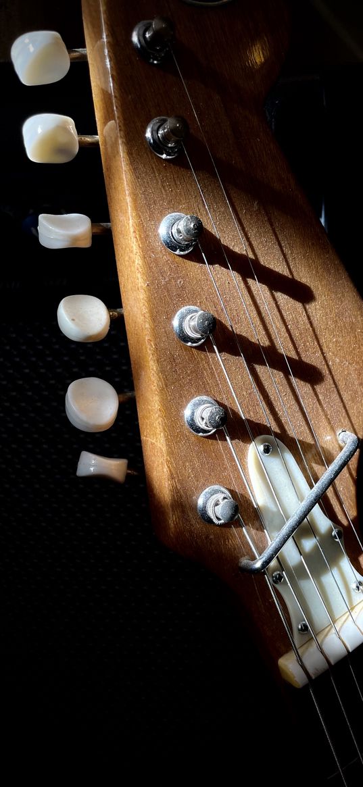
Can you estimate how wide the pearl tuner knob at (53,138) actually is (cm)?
1.3 centimetres

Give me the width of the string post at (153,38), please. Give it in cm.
1.0 centimetres

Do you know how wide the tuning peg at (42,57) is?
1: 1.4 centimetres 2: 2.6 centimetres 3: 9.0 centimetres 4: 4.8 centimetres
1

